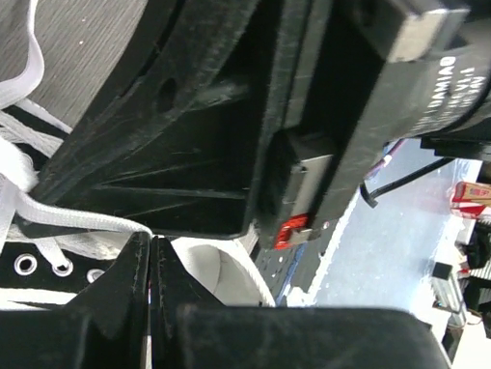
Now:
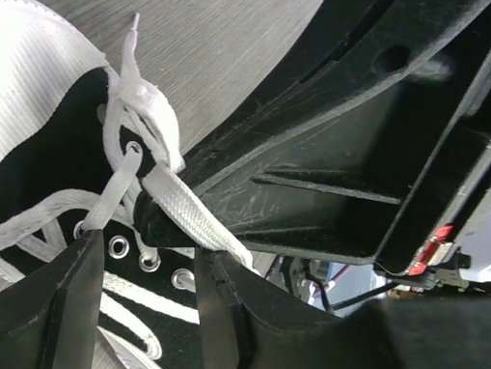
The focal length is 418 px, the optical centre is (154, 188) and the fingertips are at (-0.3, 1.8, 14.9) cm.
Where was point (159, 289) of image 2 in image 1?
[80, 288]
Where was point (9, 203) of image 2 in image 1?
out of view
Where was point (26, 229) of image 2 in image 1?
out of view
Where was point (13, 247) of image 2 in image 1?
out of view
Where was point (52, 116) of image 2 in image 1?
out of view
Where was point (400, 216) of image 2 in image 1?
[250, 209]
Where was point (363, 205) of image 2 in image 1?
[211, 199]
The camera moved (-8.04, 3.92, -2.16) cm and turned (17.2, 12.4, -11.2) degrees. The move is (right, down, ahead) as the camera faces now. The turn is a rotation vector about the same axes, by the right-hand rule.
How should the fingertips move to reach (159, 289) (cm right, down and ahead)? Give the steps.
Same point in image 1: (80, 288)
Lens distortion: small
With the camera's turn undone = (80, 288) rotated by (-17.2, -12.4, 11.2) degrees = (-72, 419)
Disparity in x = -72 - 159 = -231 px
Pixels from centre = -72 - 154 = -226 px
Depth = (focal length * move right - pixels from centre * move ahead) / disparity = (418 * (-8.04) - (-226) * (-2.16)) / (-231) = (-3360.72 - 488.16) / (-231) = -3848.88 / (-231) = 16.7 cm
Right of the camera = (x - centre x) * depth / focal length = (159 - 154) * 16.7 / 418 = 0.2 cm
Down from the camera = (y - centre y) * depth / focal length = (289 - 188) * 16.7 / 418 = 4.0 cm
From the fingertips = (right, down, depth) - fingertips = (0.2, 4.0, 16.7) - (-0.3, 1.8, 14.9) = (0.5, 2.2, 1.8) cm
If I closed now, would that point be between the fingertips? no
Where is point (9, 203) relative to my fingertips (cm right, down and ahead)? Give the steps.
Same point in image 1: out of view, so can't triangulate
Depth ≈ 13.2 cm
Right of the camera = (x - centre x) * depth / focal length = (9 - 154) * 13.2 / 418 = -4.6 cm
Down from the camera = (y - centre y) * depth / focal length = (203 - 188) * 13.2 / 418 = 0.5 cm
From the fingertips = (right, down, depth) - fingertips = (-4.6, 0.5, 13.2) - (-0.3, 1.8, 14.9) = (-4.3, -1.3, -1.7) cm
If I closed now, would that point be between the fingertips? no
